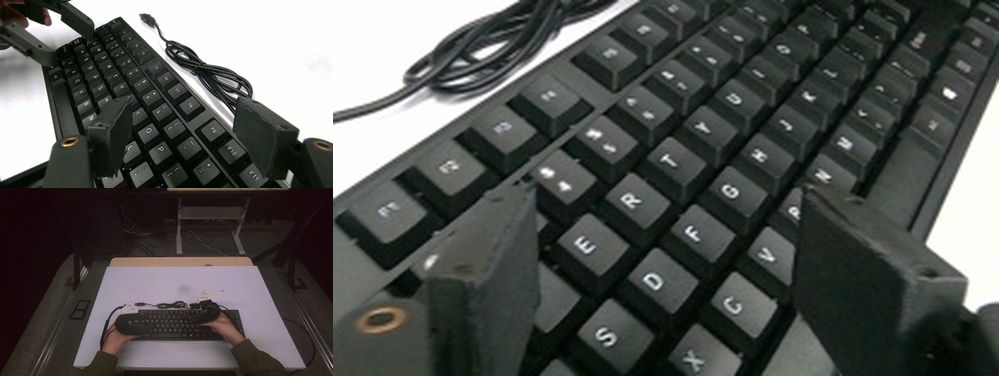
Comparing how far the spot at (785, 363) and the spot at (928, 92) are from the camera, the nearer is the spot at (785, 363).
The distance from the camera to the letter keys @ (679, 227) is 13.9 centimeters.
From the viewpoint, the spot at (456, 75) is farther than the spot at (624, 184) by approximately 2.1 centimeters.
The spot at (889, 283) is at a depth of 7.5 centimeters.
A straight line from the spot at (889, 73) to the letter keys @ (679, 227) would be 12.0 centimeters long.
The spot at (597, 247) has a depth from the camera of 12.9 centimeters.
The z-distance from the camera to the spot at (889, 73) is 20.8 centimeters.
